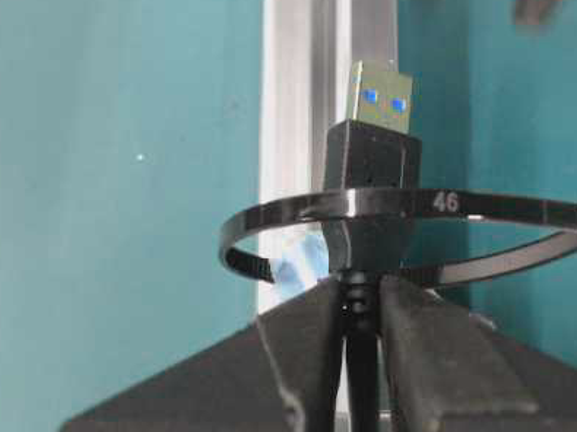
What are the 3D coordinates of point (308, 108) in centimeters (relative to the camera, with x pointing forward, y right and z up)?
(20.6, 0.4, 2.3)

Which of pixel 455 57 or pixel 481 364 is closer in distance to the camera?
pixel 481 364

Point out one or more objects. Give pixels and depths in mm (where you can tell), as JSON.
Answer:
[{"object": "wire", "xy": [362, 332]}, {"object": "blue-white tag", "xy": [304, 260], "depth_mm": 183}]

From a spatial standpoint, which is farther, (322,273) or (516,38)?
(516,38)

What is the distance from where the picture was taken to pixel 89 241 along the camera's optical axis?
223mm

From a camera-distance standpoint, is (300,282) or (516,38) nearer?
(300,282)

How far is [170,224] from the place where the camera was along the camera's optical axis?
225 millimetres

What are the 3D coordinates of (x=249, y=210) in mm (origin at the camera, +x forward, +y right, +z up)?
(155, -6, 1)

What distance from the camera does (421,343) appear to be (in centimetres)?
12.0

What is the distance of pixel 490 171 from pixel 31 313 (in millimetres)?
114

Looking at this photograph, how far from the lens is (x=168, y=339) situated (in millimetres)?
215

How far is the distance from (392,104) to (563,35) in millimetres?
109

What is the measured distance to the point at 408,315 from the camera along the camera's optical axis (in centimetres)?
13.1

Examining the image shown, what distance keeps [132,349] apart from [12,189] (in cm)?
4.9

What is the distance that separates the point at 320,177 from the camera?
20.0 cm

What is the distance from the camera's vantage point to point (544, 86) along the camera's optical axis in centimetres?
24.3

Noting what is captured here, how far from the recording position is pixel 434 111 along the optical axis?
0.239 metres

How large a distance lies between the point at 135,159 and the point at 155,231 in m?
0.019
